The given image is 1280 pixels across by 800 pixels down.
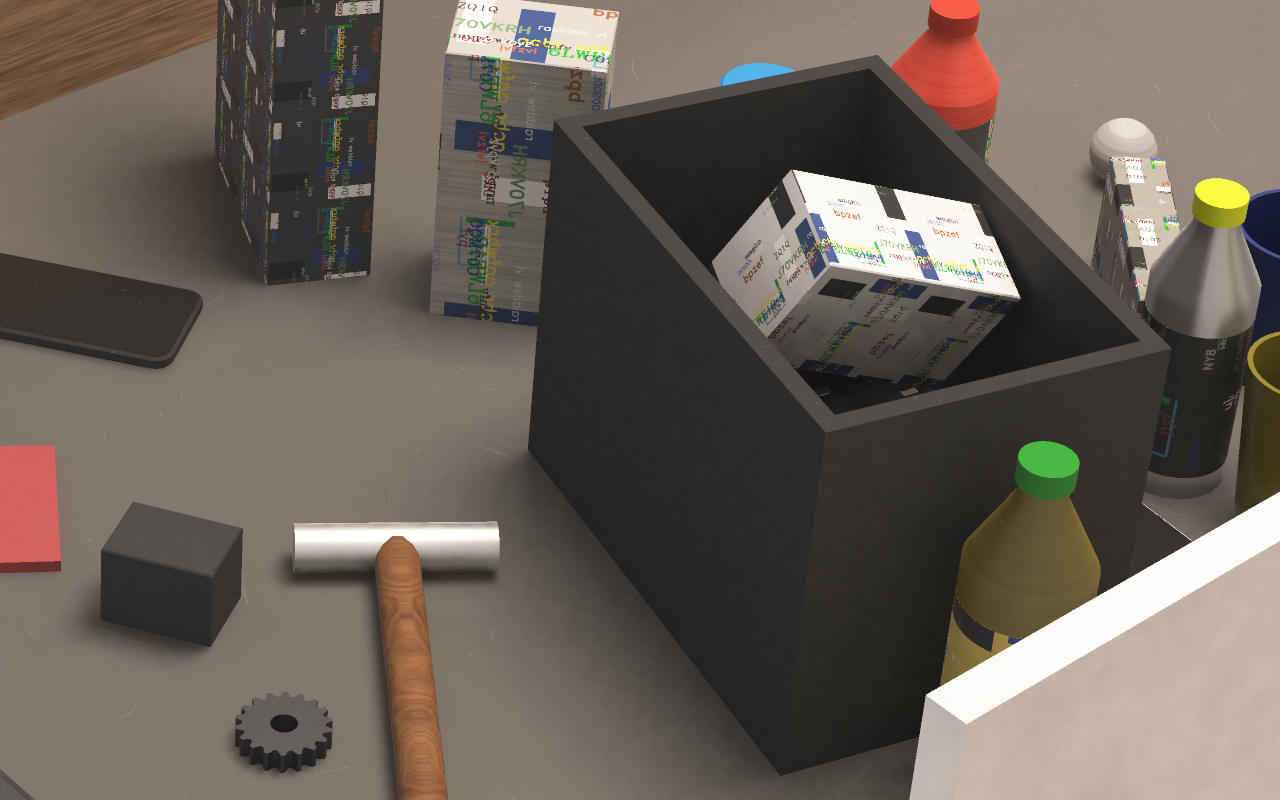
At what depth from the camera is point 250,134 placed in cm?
240.8

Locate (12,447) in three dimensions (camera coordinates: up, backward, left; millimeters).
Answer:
(-26, -2253, 348)

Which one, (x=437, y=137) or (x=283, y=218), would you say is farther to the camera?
(x=437, y=137)

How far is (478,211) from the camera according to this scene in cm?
235.6

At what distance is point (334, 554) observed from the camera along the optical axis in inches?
85.83

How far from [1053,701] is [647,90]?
1198 millimetres

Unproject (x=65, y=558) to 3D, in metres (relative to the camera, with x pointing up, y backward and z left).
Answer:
(-0.085, -2.189, 0.309)

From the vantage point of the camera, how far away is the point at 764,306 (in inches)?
82.34

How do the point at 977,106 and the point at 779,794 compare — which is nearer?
the point at 779,794

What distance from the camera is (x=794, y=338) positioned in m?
2.095

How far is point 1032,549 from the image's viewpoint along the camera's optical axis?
1.980 m

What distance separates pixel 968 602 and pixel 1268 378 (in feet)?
1.120

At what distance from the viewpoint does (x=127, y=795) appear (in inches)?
80.29

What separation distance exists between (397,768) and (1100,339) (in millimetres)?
420

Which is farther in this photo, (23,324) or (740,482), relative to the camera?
(23,324)

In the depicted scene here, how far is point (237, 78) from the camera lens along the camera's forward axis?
2427mm

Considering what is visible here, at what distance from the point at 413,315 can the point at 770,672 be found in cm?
42.5
